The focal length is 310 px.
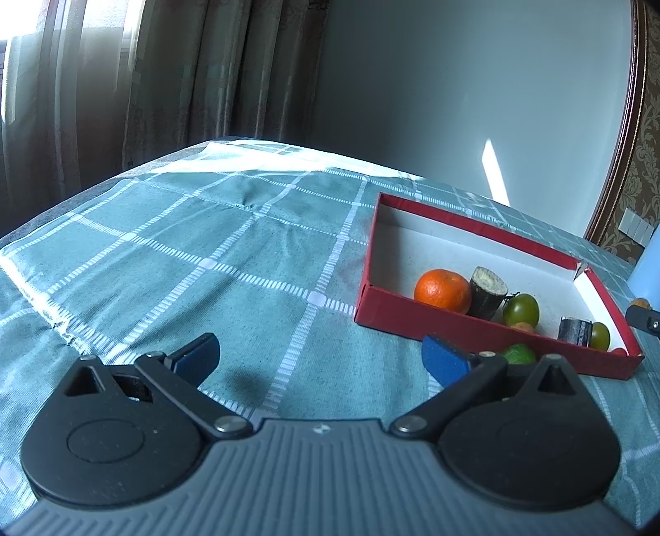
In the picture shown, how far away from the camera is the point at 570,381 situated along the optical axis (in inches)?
2.56

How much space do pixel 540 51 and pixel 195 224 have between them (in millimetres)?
1237

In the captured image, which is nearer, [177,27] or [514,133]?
[177,27]

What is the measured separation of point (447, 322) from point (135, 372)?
0.175m

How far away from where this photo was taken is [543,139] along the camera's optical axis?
0.832 meters

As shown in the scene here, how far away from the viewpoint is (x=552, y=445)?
0.041 metres

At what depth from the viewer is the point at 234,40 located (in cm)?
66.8

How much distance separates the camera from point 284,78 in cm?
101.7

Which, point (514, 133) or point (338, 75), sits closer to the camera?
point (514, 133)

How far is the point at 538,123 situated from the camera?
2.684 feet

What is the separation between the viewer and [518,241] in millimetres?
329

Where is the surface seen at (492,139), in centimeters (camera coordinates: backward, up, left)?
(-93.8, 44.6, -62.3)

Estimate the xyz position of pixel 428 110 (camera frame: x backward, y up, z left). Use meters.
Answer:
(-1.012, 0.567, -0.403)

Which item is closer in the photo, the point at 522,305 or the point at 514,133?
the point at 522,305

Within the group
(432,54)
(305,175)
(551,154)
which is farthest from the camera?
(432,54)

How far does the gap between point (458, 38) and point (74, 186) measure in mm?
1295

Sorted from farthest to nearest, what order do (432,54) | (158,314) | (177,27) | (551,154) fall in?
(432,54) > (551,154) > (177,27) > (158,314)

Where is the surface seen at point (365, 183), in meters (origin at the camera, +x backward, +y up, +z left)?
(-0.465, 0.120, -0.067)

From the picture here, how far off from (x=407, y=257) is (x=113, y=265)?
26.3cm

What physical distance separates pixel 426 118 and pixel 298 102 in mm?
522

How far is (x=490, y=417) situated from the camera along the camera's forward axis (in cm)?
5.6

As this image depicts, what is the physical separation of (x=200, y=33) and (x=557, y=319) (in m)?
0.953

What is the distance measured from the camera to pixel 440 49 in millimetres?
885
